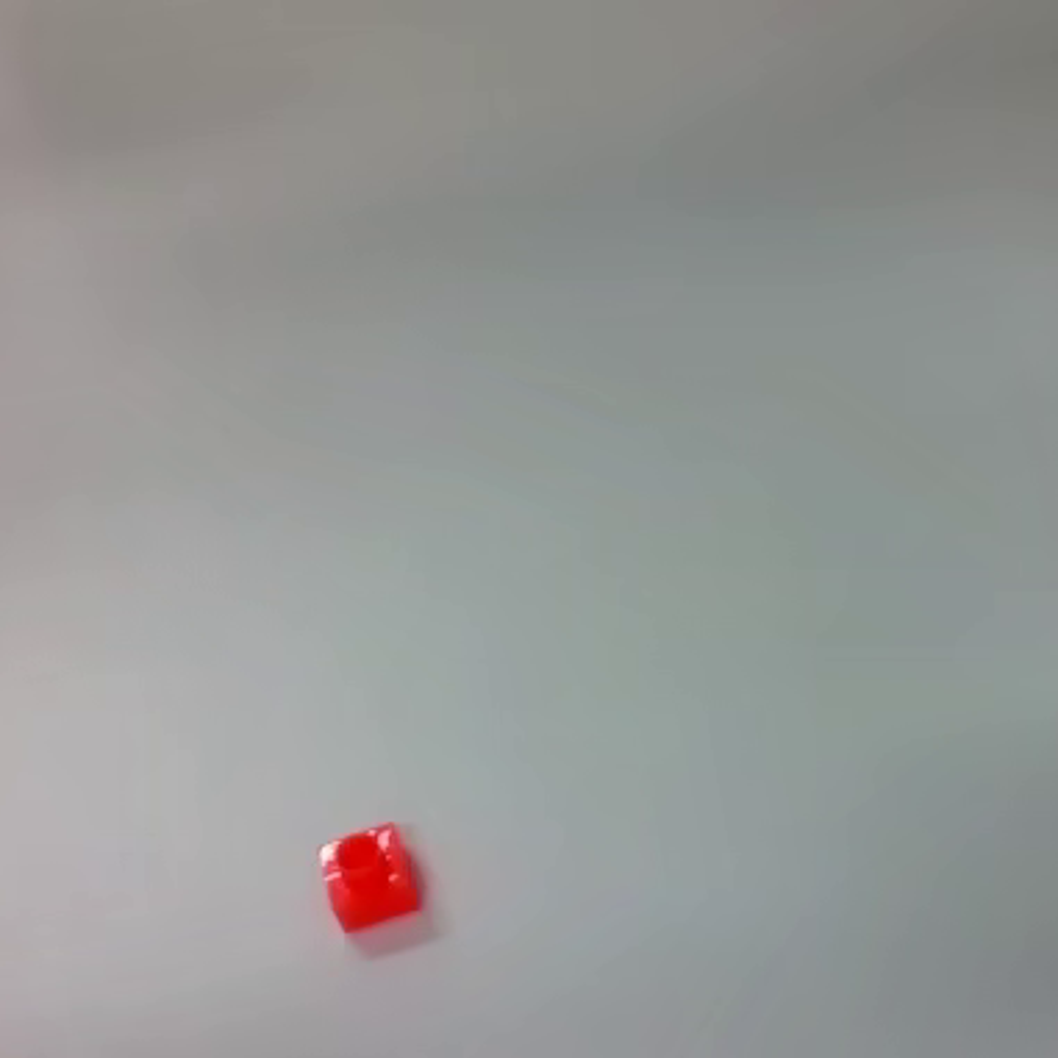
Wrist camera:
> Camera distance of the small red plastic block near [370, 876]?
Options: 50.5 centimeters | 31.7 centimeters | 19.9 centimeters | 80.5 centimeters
31.7 centimeters
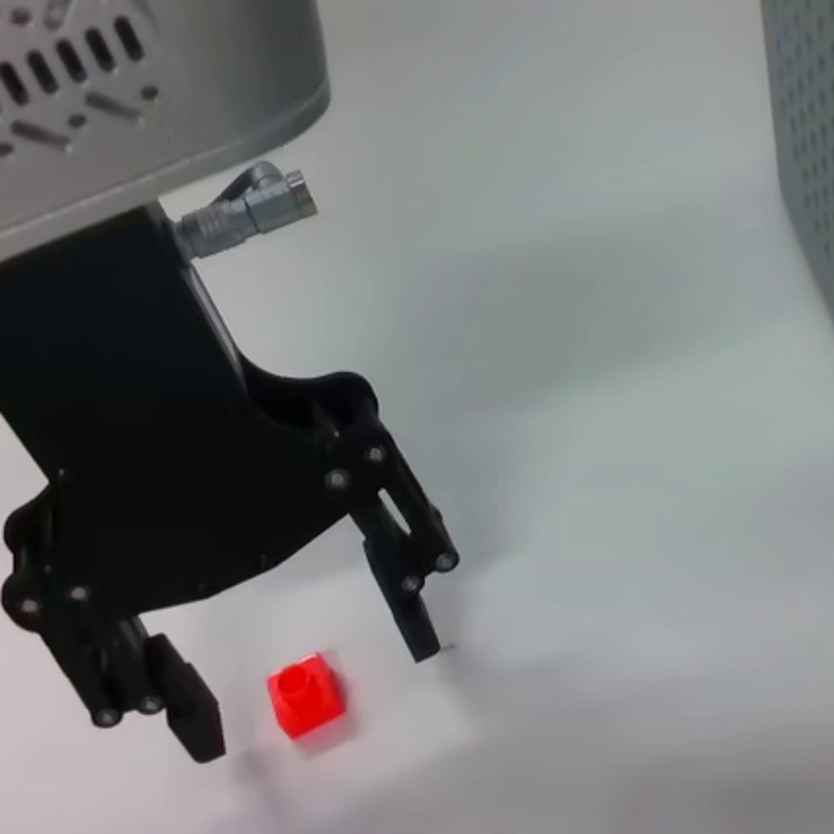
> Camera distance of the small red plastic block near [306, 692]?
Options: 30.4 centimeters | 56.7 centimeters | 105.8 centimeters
30.4 centimeters
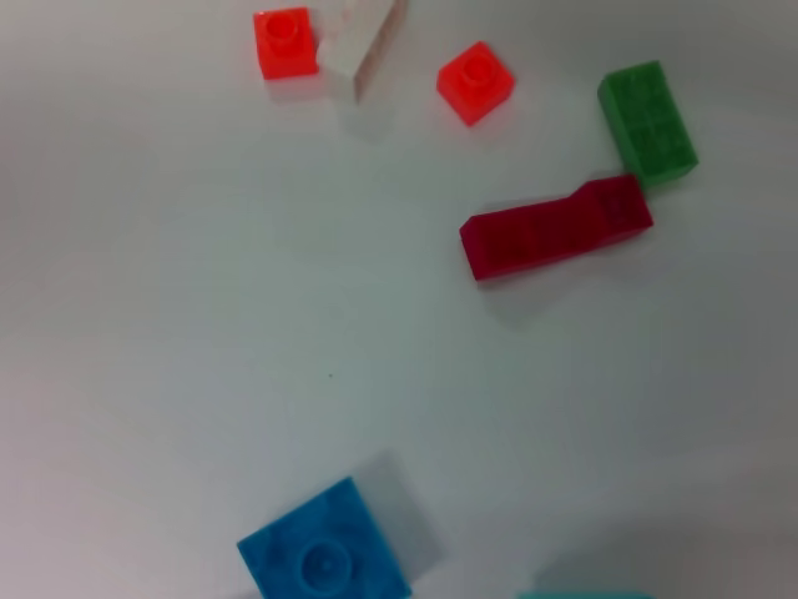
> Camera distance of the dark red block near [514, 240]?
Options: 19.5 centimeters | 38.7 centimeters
19.5 centimeters
